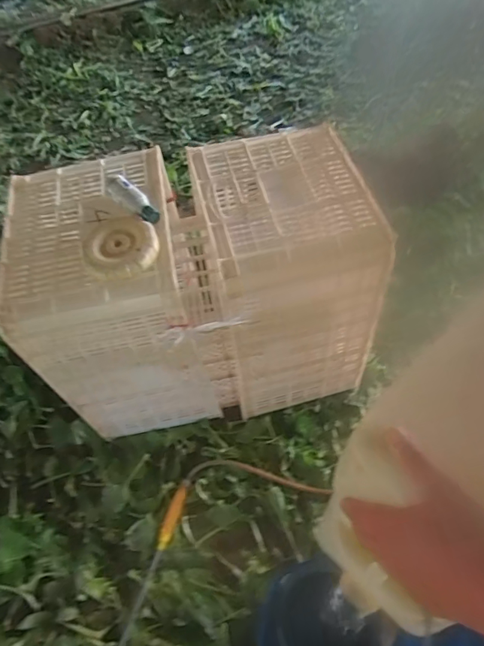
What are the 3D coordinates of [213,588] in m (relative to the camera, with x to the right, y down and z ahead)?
(-0.064, 0.598, 1.069)

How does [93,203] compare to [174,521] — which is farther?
[174,521]

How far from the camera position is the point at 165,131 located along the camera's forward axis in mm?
2249

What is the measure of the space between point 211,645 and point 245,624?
8.3 cm

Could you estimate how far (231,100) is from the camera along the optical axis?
93.89 inches

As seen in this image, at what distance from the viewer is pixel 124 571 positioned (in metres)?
1.08

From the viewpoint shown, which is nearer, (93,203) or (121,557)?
(93,203)

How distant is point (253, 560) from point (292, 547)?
0.315ft

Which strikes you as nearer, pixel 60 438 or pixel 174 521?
pixel 174 521

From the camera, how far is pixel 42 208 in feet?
3.10

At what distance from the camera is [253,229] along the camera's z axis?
34.98 inches

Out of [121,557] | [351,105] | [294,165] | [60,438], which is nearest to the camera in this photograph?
[294,165]

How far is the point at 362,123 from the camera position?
212.7 centimetres

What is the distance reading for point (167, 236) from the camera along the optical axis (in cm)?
85.5

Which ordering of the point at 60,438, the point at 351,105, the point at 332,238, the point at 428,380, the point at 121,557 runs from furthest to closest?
the point at 351,105
the point at 60,438
the point at 121,557
the point at 332,238
the point at 428,380

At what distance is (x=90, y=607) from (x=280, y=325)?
0.74 metres

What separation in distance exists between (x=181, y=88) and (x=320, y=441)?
2.04 m

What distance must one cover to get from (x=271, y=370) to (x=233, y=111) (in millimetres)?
1647

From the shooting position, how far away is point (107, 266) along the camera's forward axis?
0.80 meters

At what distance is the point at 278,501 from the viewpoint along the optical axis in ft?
3.76

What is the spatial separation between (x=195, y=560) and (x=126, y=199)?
0.82 meters

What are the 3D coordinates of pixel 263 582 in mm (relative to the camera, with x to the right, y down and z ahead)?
(48, 588, 1076)

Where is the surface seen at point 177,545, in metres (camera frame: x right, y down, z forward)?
(-0.154, 0.525, 1.123)
